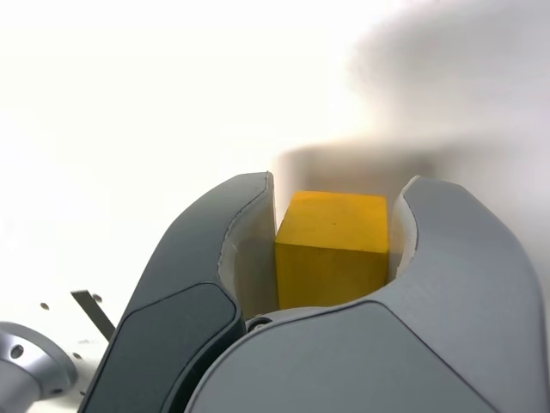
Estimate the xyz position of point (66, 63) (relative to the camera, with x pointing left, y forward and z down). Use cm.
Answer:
(11.2, 18.1, -7.8)

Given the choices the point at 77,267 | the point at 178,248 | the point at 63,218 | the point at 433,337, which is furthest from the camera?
the point at 77,267

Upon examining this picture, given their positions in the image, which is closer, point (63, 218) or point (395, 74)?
point (395, 74)

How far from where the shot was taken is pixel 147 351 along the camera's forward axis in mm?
63

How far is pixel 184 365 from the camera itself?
0.198 feet

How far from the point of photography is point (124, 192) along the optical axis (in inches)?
8.51

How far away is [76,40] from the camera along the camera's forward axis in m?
0.17

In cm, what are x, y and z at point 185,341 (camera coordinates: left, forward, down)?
(1.7, 6.4, 2.6)

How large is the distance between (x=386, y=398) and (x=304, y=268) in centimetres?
7.3

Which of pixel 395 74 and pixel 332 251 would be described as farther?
pixel 395 74

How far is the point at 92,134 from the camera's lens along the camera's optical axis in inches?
7.87

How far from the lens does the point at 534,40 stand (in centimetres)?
13.4

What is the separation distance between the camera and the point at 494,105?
148 millimetres

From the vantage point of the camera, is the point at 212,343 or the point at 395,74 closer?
the point at 212,343

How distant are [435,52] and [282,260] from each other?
11.1 cm

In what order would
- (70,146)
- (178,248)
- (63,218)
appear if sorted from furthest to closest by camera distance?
(63,218), (70,146), (178,248)

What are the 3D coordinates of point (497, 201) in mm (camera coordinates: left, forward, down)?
(-114, 169, -3)

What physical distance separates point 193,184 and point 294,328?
0.15 metres

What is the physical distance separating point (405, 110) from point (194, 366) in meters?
0.14

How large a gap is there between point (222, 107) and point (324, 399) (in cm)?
15.3

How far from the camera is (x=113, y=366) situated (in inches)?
2.43

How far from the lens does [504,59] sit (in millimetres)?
140

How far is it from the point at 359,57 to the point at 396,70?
0.058 ft
